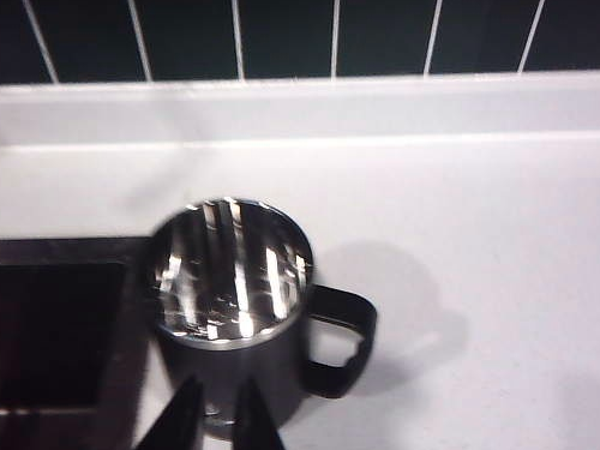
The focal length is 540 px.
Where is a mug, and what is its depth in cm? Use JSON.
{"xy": [250, 253], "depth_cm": 30.9}
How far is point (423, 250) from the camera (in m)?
0.400
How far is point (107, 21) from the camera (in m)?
0.420
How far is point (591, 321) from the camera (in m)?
0.355
